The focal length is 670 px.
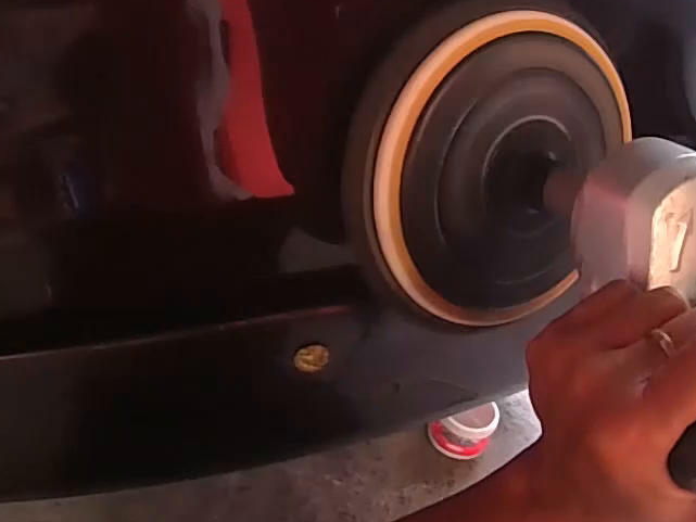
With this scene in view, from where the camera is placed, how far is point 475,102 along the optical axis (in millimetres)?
316

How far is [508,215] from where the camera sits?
1.149ft

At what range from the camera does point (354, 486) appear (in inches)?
43.93

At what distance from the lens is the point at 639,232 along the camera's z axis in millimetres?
242
